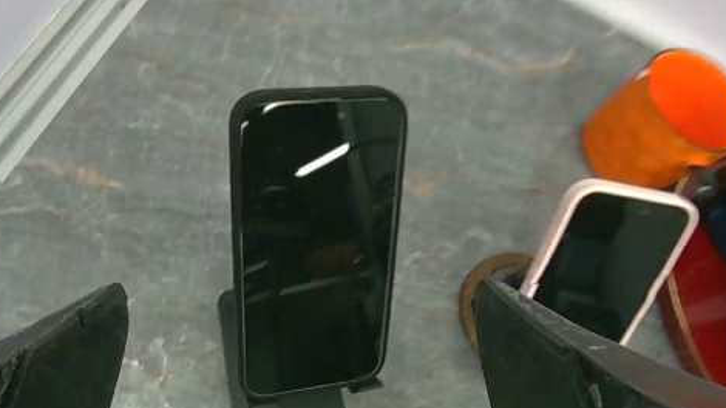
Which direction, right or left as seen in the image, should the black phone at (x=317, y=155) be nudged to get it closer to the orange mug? right
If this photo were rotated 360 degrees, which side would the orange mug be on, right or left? right
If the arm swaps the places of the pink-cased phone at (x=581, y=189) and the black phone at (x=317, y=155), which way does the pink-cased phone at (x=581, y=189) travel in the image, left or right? left
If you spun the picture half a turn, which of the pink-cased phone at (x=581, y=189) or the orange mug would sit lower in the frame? the orange mug
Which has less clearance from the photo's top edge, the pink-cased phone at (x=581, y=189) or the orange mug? the orange mug
